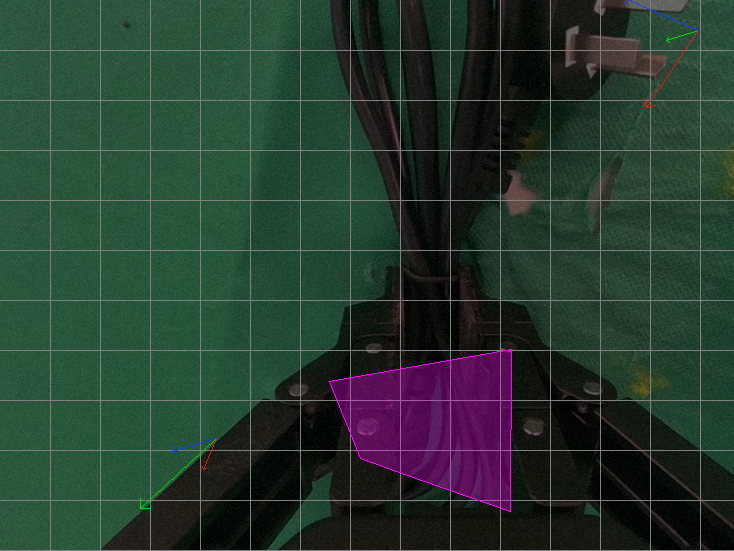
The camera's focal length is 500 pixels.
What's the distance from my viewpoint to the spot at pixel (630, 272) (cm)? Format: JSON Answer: {"answer_cm": 15.4}
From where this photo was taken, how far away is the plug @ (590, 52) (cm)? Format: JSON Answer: {"answer_cm": 13.0}
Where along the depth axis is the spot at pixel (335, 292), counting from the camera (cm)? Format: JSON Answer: {"answer_cm": 20.2}
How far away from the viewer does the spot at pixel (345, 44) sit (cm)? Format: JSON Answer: {"answer_cm": 14.9}
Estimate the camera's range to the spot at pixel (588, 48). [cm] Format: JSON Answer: {"answer_cm": 13.0}
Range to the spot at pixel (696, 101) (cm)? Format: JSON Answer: {"answer_cm": 14.0}
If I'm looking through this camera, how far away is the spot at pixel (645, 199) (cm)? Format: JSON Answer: {"answer_cm": 14.7}
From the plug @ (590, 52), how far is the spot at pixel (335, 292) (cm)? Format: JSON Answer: {"answer_cm": 12.2}
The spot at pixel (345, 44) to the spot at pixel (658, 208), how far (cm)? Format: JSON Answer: {"answer_cm": 10.7}
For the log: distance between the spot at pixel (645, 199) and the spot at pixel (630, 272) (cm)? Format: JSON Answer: {"answer_cm": 2.4}
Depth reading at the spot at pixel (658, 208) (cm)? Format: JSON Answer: {"answer_cm": 14.6}
